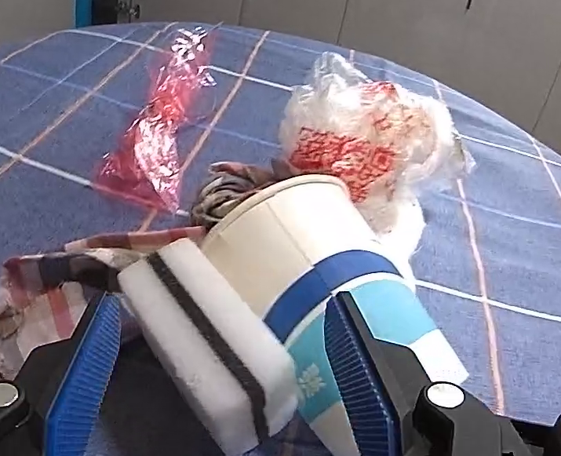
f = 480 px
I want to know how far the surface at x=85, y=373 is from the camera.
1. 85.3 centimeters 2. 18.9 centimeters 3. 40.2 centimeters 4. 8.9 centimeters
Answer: 4.
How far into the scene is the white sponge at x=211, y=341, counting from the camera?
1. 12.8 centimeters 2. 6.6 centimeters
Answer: 1.
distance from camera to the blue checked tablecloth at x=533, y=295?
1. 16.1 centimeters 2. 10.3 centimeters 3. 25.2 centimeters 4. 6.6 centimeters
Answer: 3.
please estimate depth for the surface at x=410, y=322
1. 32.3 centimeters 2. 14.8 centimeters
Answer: 2.
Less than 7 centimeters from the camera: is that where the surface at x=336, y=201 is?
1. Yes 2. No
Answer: 2.
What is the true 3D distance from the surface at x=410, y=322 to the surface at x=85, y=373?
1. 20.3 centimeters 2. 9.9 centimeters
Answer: 2.
